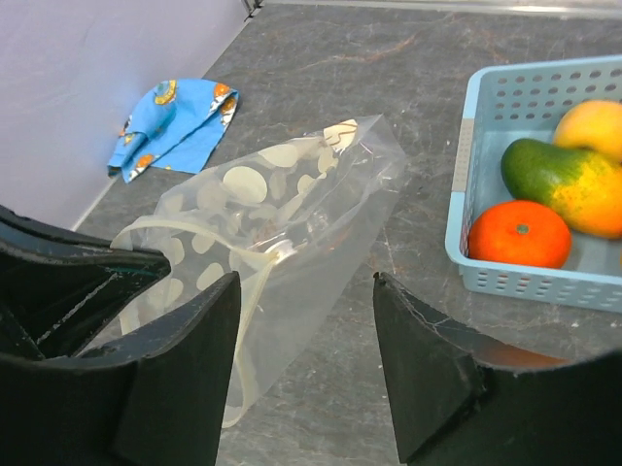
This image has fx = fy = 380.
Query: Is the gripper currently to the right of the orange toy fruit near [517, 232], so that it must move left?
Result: No.
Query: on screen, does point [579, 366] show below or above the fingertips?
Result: Below.
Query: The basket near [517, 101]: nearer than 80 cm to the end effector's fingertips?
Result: Yes.
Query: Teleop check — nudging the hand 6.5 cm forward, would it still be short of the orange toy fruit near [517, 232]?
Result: Yes.
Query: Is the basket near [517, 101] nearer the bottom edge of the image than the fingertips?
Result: No.
